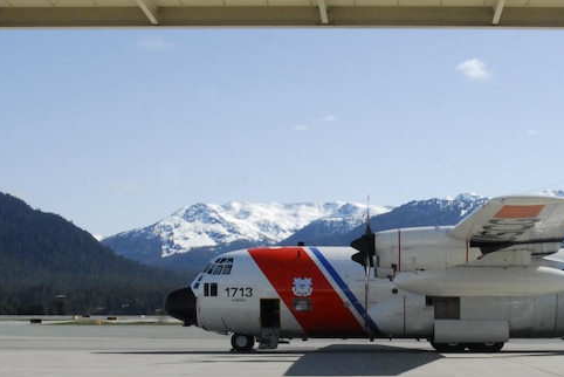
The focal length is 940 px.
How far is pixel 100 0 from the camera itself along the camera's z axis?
13.1m

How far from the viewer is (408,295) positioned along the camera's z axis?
29001 mm

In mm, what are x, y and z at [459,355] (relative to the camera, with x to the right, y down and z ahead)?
(5324, 5029, 27654)

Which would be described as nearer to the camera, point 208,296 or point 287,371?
point 287,371

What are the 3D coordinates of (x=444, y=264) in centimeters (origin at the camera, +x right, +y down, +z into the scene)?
(473, 221, 2703)

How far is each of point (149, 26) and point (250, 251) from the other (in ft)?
57.7

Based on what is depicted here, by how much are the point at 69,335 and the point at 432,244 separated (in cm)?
2771

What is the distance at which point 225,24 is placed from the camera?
44.2 feet

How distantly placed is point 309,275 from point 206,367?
7.41m

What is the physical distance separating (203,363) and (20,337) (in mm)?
24064

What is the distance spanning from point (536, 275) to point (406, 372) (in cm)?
875

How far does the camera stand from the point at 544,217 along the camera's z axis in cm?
2496

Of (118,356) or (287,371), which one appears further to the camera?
(118,356)

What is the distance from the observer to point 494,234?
86.0 feet

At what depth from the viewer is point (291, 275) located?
29.9 m

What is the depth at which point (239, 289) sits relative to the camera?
30232 millimetres

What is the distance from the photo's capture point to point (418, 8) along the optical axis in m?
13.0

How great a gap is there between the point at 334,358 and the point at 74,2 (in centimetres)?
1503

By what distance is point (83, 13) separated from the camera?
1362cm

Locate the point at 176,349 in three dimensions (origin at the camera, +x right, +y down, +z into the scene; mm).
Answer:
(-3723, 5744, 33899)
